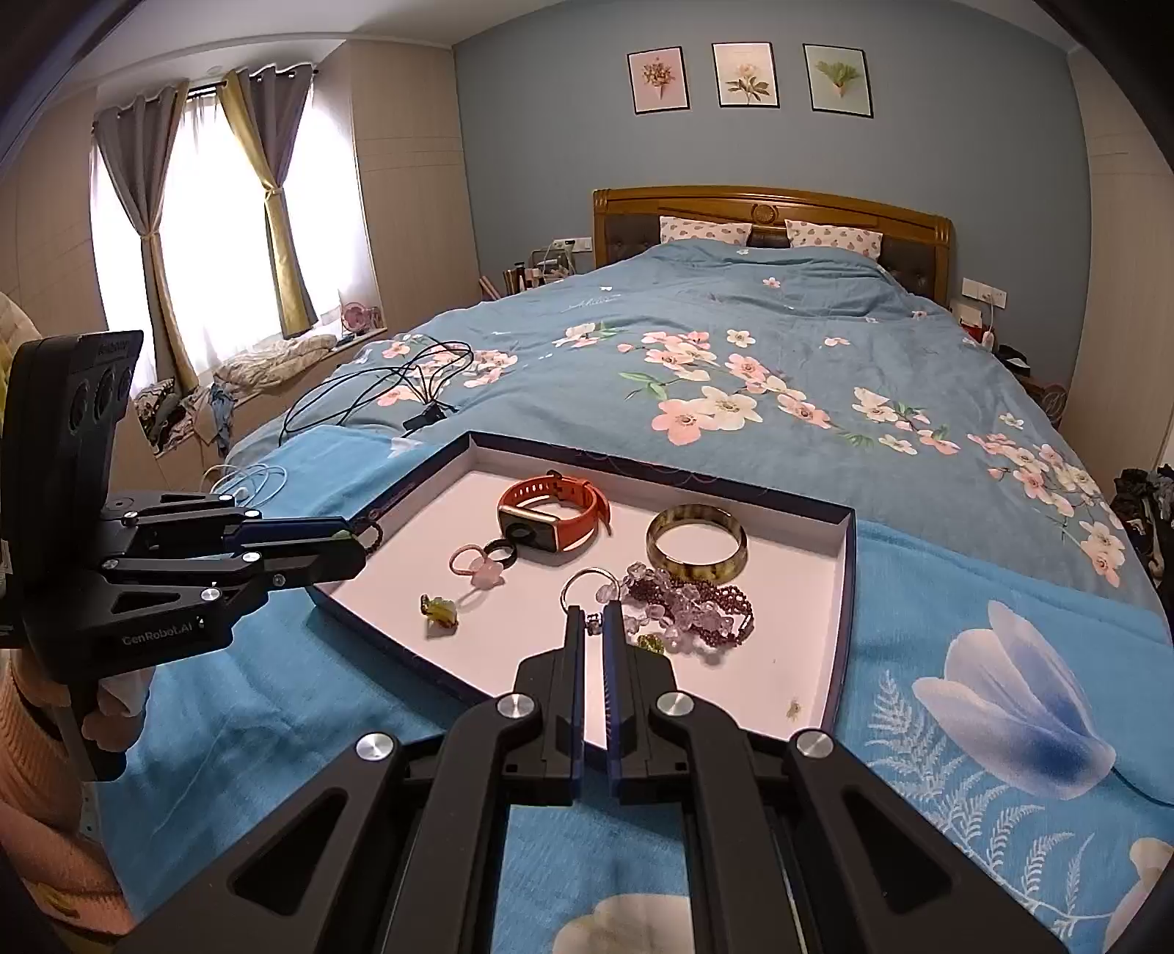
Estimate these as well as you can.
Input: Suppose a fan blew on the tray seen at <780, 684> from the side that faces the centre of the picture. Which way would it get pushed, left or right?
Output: Right
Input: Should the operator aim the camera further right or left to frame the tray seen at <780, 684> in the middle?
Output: Right
